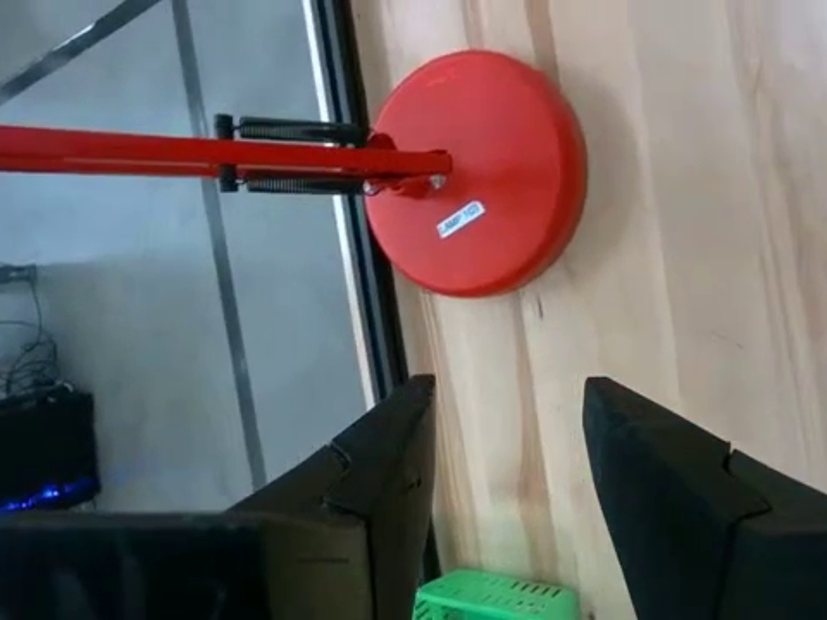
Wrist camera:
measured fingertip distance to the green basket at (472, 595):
29 centimeters
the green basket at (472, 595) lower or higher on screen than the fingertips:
lower
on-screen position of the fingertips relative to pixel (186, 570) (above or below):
above
